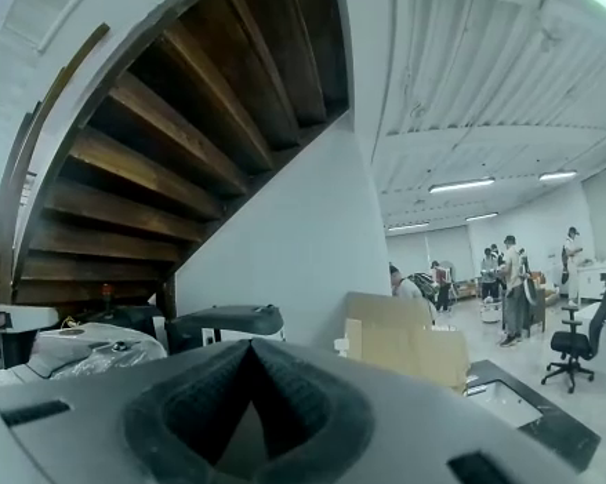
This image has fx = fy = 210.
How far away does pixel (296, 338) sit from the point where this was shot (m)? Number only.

1.45

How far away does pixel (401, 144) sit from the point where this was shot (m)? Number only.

2.23

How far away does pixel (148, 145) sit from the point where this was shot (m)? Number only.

0.73

